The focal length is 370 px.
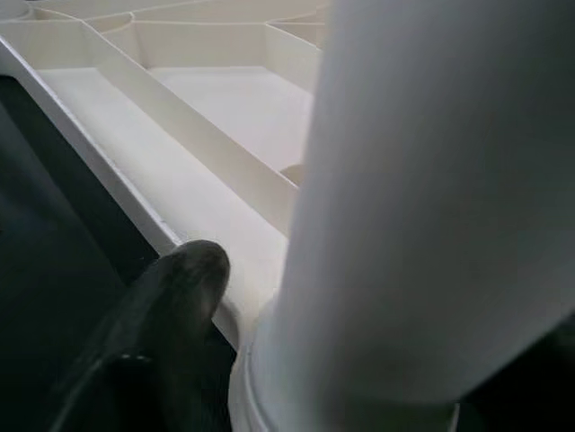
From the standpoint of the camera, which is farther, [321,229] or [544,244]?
[321,229]

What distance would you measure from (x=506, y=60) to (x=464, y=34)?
22 mm

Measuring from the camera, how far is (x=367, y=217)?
6.0cm

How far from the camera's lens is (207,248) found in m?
0.09

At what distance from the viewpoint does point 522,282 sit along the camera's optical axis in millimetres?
54

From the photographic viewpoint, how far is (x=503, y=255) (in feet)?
0.17

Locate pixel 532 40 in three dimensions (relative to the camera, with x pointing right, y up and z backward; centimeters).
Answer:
(2.8, 2.0, -4.2)

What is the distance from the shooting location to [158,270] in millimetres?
85

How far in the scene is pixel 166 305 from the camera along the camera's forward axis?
6.9 cm

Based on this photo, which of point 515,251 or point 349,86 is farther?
point 349,86

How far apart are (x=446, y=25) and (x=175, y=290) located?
0.07 metres

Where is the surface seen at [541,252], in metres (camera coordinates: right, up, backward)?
(0.036, -0.006, -0.051)

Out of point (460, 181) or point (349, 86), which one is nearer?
point (460, 181)

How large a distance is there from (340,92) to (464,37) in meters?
0.02

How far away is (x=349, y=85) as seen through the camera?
72mm

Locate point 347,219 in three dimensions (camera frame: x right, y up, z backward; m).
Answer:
(0.010, -0.001, -0.064)

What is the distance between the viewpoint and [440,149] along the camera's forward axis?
0.05 m

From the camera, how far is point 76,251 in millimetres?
144
